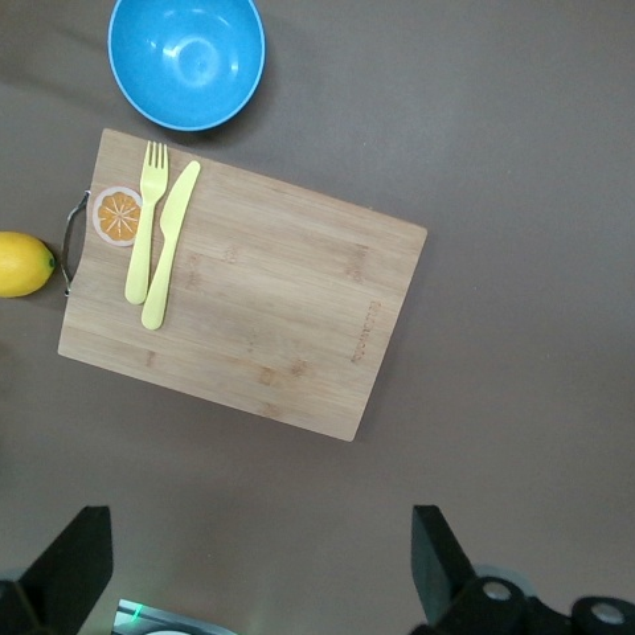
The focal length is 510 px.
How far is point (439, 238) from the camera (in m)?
0.517
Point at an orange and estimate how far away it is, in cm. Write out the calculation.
Position in the image: (115, 212)
Edge pixels: (110, 243), (120, 187)
Apparent span = √((120 - 110)² + (243 - 187)²) = 57 px
True span ≈ 5.6 cm
Distance from the camera = focal length · true span / apparent span = 510 · 5.6 / 57 = 50.1 cm
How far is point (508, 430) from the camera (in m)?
0.559
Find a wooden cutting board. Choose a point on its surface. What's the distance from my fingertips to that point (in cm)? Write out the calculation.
Where the fingertips would meet: pixel (263, 517), depth ≈ 16.4 cm
Wooden cutting board: pixel (289, 283), depth ≈ 51.7 cm
Forward = object depth - fingertip depth = 51.7 - 16.4 = 35.3 cm
Right of the fingertips ≈ 0.4 cm
Down from the fingertips ≈ -10.2 cm
Straight-line distance = √(forward² + right² + down²) = √(35.3² + 0.4² + (-10.2)²) = 36.7 cm
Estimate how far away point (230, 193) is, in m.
0.499
